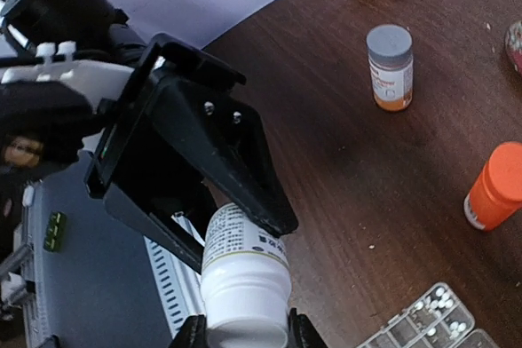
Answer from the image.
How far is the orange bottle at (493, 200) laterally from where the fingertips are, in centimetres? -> 21.1cm right
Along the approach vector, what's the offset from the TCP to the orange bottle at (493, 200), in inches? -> 4.1in
